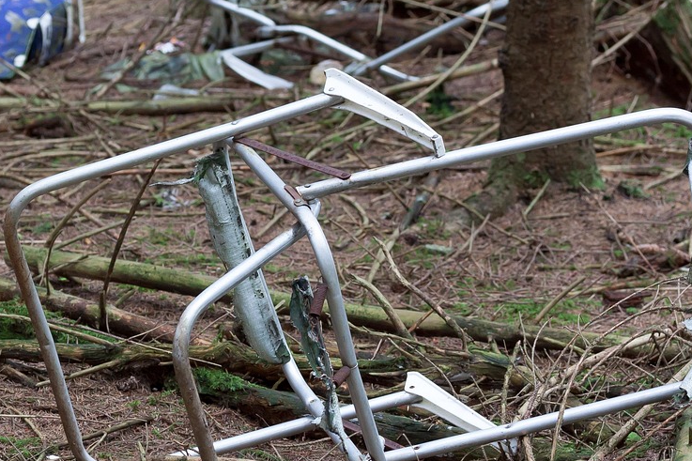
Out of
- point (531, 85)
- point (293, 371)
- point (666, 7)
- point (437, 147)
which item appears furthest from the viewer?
point (666, 7)

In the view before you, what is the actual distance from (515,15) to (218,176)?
15.4ft

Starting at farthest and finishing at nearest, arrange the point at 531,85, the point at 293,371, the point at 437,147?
the point at 531,85 > the point at 293,371 > the point at 437,147

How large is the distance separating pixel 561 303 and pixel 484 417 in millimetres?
1861

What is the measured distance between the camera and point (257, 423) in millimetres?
6587

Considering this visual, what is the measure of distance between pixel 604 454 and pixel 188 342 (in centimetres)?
171

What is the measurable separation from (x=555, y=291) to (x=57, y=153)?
12.5ft

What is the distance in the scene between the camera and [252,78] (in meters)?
12.9

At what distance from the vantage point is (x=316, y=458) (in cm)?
624

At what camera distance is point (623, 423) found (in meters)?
5.94

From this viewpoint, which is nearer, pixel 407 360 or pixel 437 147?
pixel 437 147

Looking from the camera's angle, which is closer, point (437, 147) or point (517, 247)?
point (437, 147)

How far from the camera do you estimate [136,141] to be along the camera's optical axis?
11.9 metres

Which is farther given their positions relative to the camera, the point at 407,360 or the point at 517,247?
the point at 517,247

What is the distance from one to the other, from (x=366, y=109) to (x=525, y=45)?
4.89m

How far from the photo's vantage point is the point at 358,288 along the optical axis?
8297 mm

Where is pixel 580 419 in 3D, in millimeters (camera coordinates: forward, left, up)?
(5677, -614, -495)

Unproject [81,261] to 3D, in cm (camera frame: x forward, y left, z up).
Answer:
(825, 102, -12)

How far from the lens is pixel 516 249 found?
369 inches

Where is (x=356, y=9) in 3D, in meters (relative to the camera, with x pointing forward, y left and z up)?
(14.17, -0.07, 1.44)

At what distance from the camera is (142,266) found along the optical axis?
8.05 metres

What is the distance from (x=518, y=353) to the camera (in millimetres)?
7108

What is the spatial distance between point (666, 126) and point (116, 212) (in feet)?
12.5
